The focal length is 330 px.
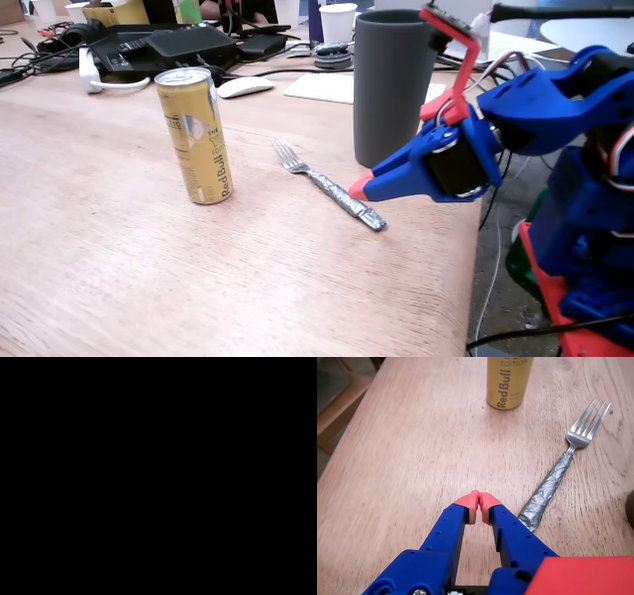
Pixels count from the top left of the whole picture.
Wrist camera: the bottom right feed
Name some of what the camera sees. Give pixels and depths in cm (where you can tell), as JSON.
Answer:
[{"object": "can", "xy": [509, 382], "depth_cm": 35.0}, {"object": "table", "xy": [391, 481]}, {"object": "fork", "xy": [563, 468]}]

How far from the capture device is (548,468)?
33.9 cm

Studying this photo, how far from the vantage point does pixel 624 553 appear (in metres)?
0.28

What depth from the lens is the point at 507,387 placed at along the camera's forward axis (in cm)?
35.9

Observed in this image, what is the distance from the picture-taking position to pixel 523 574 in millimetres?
97

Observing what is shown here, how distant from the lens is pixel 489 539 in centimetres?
27.9

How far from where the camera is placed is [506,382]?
352mm

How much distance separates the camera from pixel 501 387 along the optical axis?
14.22 inches

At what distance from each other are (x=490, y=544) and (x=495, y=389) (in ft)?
0.60

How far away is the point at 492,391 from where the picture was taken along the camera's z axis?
0.38 metres

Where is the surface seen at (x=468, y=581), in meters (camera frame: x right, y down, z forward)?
(-0.014, 0.085, 0.255)

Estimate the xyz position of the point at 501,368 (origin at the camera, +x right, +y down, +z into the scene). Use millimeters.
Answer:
(15, -111, 334)
